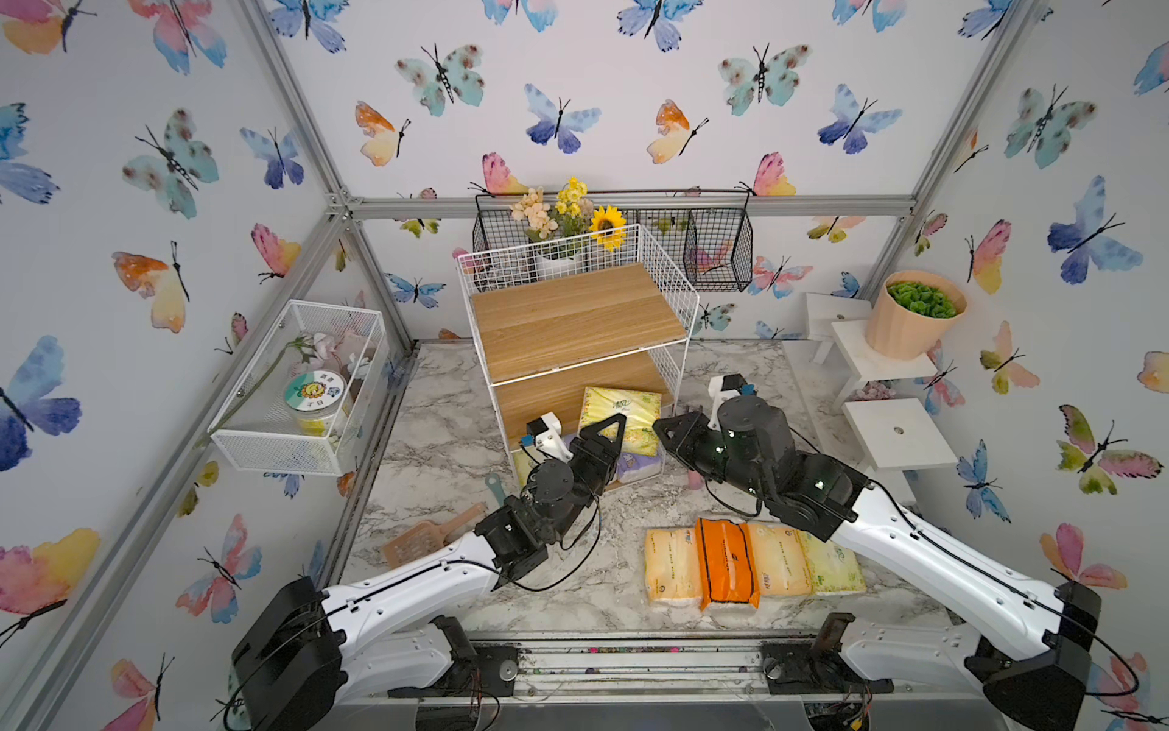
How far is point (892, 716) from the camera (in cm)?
71.7
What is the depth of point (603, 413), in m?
0.711
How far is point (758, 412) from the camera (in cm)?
50.5
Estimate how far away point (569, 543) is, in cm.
64.7
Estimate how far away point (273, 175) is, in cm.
79.0
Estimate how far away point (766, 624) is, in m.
0.801
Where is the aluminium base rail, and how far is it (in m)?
(730, 673), 0.759 m
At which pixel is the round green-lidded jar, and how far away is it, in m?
(314, 396), 0.661 m
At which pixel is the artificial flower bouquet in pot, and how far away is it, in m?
(561, 225), 0.866 m
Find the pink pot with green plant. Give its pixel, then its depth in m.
(911, 314), 0.791 m
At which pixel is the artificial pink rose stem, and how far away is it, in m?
(347, 351), 0.800 m
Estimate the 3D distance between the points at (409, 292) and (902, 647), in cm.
116.3
